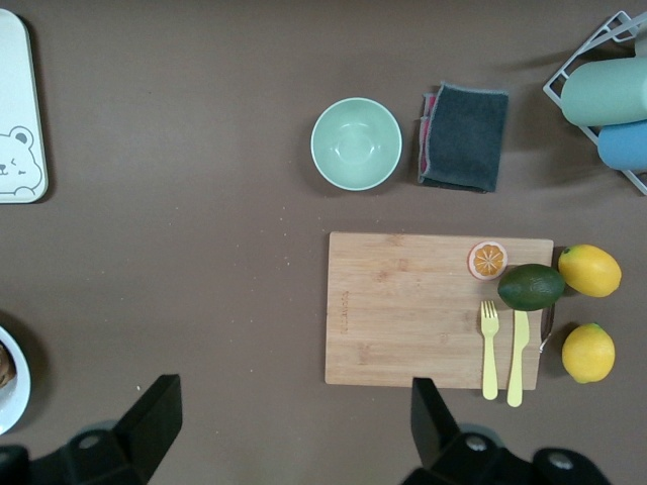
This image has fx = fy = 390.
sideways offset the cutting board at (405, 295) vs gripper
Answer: 134 millimeters to the right
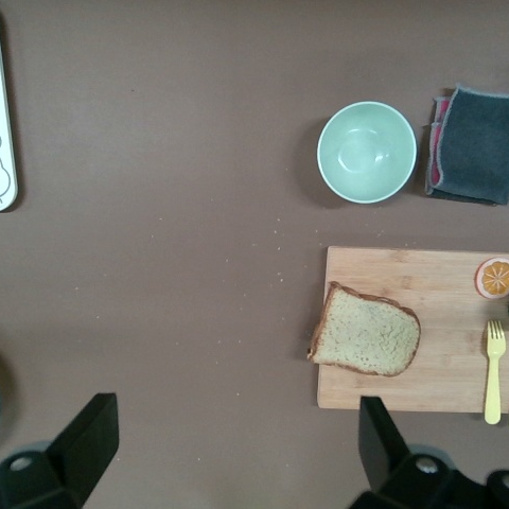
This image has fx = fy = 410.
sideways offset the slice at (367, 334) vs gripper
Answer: 148 millimeters to the right
